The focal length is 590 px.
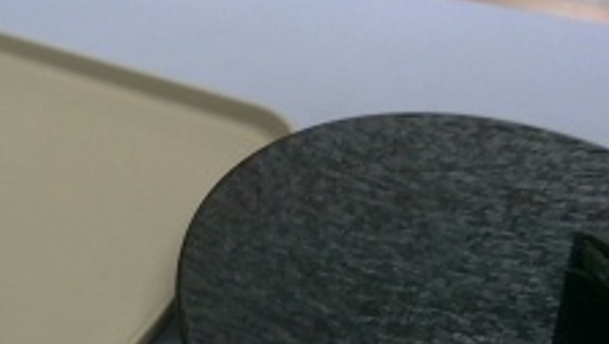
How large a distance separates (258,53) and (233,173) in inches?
6.04

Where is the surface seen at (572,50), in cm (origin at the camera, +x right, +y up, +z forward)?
(16.4, 7.5, 40.7)

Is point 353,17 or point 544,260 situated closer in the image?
point 544,260

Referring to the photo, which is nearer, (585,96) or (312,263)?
(312,263)

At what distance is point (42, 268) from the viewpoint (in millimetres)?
212

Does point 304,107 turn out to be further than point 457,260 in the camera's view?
Yes

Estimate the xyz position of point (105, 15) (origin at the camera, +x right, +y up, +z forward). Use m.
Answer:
(-0.140, 0.110, 0.407)

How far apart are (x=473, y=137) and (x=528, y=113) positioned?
7.4 centimetres

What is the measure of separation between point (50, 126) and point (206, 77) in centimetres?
9.6

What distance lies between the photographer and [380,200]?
0.25 meters

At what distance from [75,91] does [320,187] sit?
0.15 m

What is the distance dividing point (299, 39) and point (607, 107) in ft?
0.58

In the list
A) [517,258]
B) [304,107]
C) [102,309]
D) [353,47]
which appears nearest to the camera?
[102,309]

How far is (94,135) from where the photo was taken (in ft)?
0.93

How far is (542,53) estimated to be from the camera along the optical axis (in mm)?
401

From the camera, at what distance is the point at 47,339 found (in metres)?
0.19

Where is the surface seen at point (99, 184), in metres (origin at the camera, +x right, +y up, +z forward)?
(-0.091, -0.005, 0.254)

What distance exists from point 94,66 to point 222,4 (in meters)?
0.14

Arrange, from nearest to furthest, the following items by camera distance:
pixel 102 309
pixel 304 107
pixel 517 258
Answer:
pixel 102 309
pixel 517 258
pixel 304 107

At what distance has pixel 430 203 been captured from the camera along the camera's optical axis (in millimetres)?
253

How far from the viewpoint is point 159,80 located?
313 millimetres

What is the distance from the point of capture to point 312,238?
0.741 feet

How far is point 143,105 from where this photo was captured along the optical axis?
30.6 centimetres
